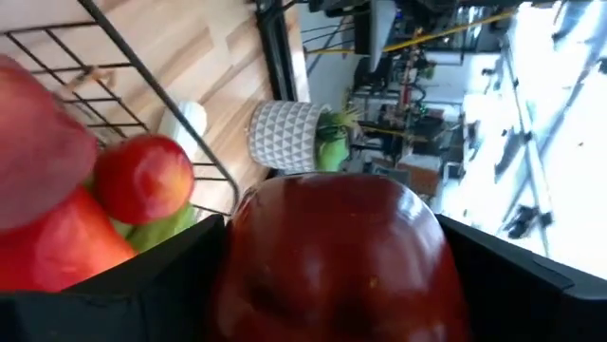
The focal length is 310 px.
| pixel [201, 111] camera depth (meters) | 0.4 |
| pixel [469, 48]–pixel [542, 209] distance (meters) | 3.0 |
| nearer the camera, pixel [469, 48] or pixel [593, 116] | pixel [593, 116] |
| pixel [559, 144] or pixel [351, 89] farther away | pixel [351, 89] |
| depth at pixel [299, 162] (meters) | 0.6 |
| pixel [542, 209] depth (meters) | 4.0 |
